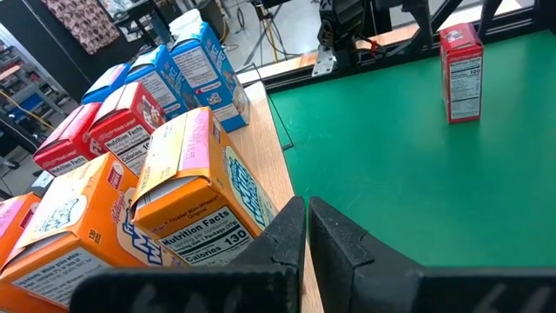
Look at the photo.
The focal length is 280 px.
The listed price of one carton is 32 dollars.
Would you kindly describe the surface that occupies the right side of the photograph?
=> It is a flat, plain green surface.
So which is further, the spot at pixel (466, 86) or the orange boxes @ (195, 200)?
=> The spot at pixel (466, 86)
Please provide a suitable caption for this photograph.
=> A wrist-mounted view shows a gripper near a group of colourful cartons, with a single carton standing apart.
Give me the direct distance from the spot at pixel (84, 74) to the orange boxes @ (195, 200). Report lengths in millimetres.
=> About 6097 mm
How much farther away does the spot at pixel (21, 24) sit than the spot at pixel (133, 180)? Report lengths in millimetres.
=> About 4013 mm
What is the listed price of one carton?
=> The listed price of one carton is 32 dollars.
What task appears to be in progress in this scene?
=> A gripper appears to be picking up or arranging packaged boxes.
